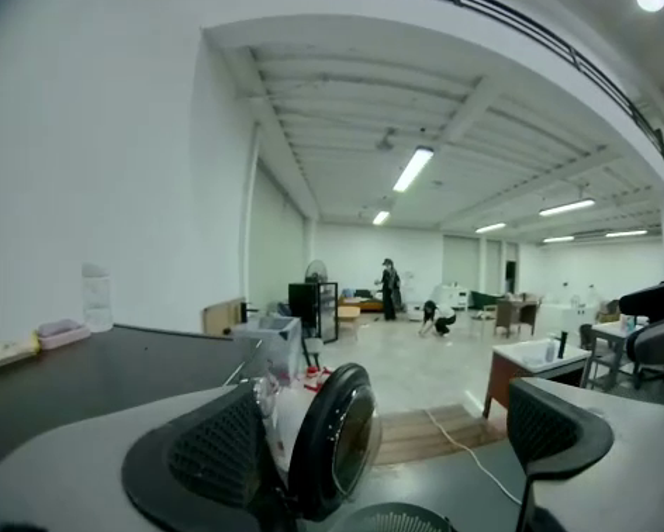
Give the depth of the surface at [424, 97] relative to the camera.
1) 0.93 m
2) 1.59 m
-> 2)
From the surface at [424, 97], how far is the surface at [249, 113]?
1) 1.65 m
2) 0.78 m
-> 1)
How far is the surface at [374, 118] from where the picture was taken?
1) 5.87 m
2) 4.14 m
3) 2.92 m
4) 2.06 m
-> 4)
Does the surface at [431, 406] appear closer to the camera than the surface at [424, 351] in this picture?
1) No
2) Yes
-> 2)
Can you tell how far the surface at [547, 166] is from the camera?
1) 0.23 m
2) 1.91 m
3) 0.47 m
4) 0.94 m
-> 2)
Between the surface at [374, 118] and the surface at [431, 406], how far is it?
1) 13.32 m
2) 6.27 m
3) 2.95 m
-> 3)
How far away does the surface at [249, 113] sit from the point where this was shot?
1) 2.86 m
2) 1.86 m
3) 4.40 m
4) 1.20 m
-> 2)
